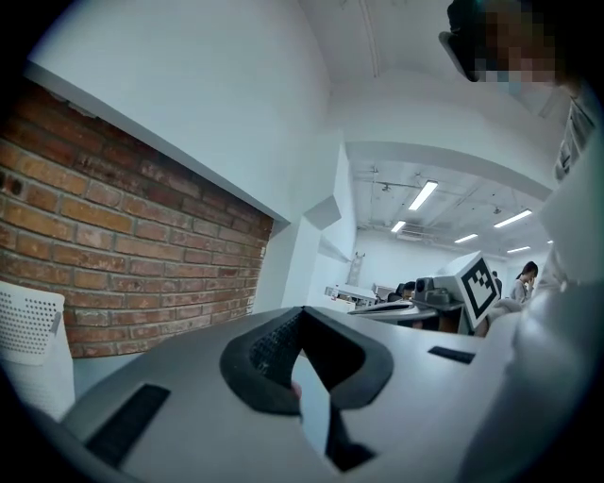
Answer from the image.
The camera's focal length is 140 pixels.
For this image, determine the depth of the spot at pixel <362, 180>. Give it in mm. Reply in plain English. The spot at pixel <362, 180> sits 2858 millimetres from the camera.
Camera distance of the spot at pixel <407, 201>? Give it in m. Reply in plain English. From the lens, the spot at pixel <407, 201> is about 3.189 metres away.
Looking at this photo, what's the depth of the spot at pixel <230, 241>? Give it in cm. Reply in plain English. From the lens, the spot at pixel <230, 241> is about 62.0 centimetres away.
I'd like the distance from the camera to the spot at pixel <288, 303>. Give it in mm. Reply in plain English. The spot at pixel <288, 303> is at a depth of 813 millimetres.
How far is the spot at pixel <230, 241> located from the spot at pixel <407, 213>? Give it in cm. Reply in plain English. The vector from the spot at pixel <230, 241> to the spot at pixel <407, 213> has a length of 492.9 centimetres.
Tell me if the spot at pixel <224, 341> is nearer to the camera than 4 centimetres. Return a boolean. False
